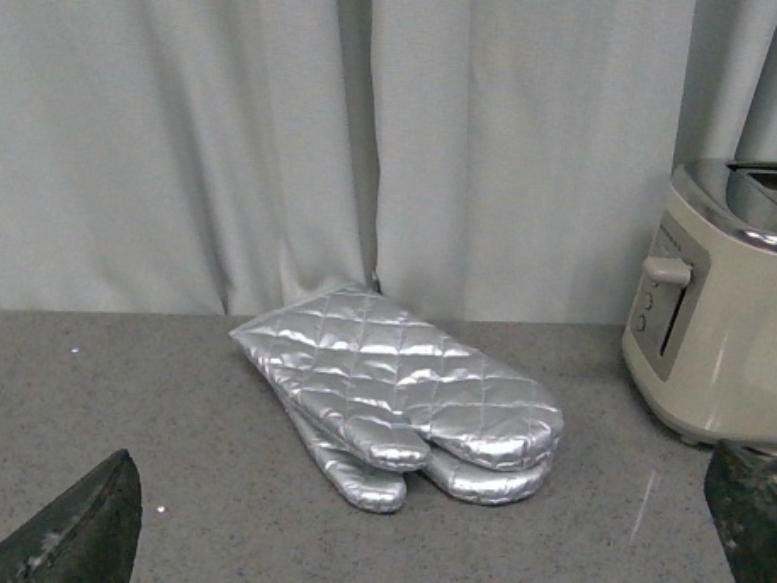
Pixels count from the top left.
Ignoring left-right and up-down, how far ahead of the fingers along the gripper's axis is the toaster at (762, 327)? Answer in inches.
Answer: Along the gripper's pointing direction, the toaster at (762, 327) lies ahead of the fingertips by 12.7 in.
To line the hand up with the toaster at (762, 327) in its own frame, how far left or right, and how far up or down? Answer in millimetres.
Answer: The alignment correction needed for the toaster at (762, 327) in the gripper frame is 271 mm to the right and 154 mm down.
